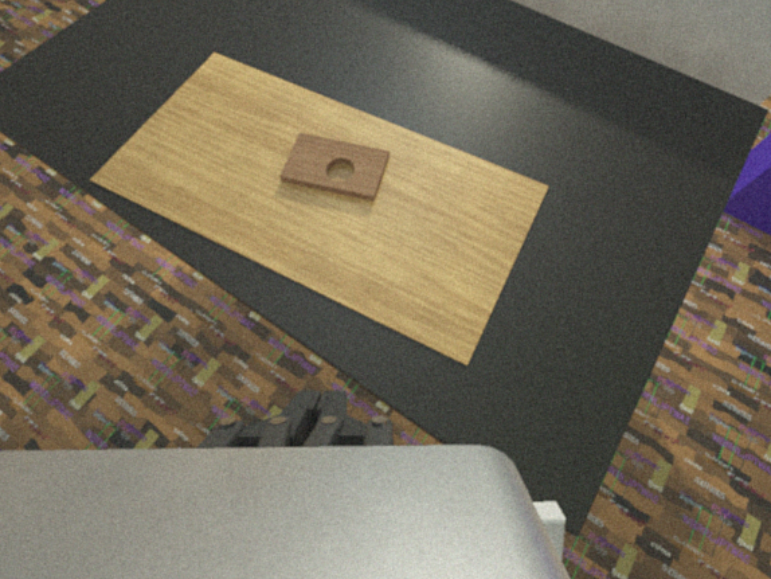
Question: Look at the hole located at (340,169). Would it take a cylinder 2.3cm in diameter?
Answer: Yes

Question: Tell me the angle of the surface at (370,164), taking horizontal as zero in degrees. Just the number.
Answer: 0

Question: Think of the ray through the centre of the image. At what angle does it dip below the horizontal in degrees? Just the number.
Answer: 67

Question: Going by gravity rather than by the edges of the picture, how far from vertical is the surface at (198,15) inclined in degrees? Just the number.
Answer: 90

